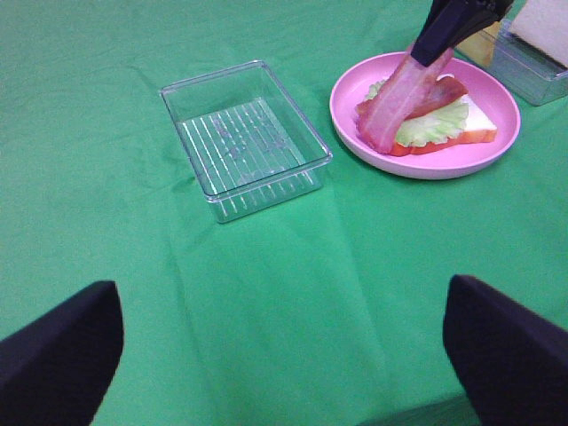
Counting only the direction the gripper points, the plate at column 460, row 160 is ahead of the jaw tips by 0.356 metres.
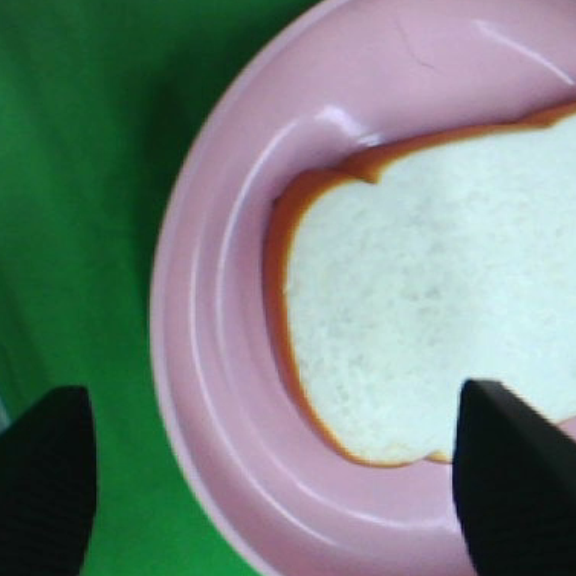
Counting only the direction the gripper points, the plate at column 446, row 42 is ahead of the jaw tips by 0.140 metres.
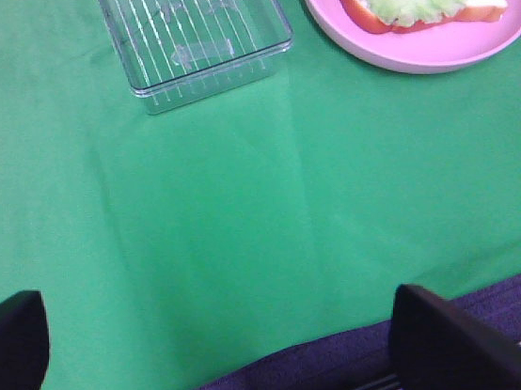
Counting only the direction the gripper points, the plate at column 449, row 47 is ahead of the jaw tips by 0.322 metres.
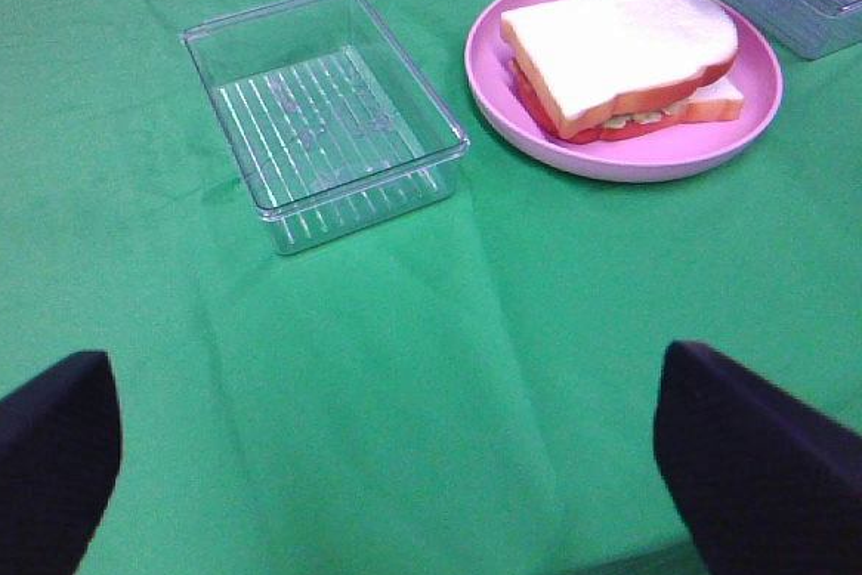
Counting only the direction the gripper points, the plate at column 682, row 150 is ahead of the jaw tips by 0.355 metres.
